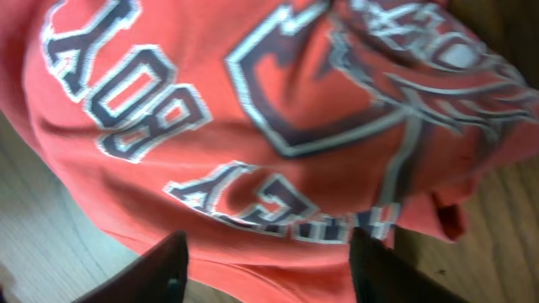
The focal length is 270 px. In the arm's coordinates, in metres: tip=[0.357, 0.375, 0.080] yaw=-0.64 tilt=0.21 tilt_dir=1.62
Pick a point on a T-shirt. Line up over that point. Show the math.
T-shirt: pixel (264, 124)
Spot straight below the gripper: (281, 188)
Gap right in the picture ≈ -0.010 m
Gap up in the picture ≈ 0.032 m
Picture right, in the arm's axes = (cos(yaw), sin(yaw)) = (cos(-0.64), sin(-0.64)) = (0.802, -0.597)
Picture up, in the arm's axes = (-sin(yaw), cos(yaw)) = (0.597, 0.802)
Move = gap right × picture right + gap up × picture up = -0.010 × (0.802, -0.597) + 0.032 × (0.597, 0.802) = (0.011, 0.032) m
Target = tip + move = (0.357, 0.375) + (0.011, 0.032) = (0.368, 0.407) m
Length of the move = √(0.011² + 0.032²) = 0.034 m
Lined up to begin with (within 0.02 m)? 0.034 ≥ 0.02, so no
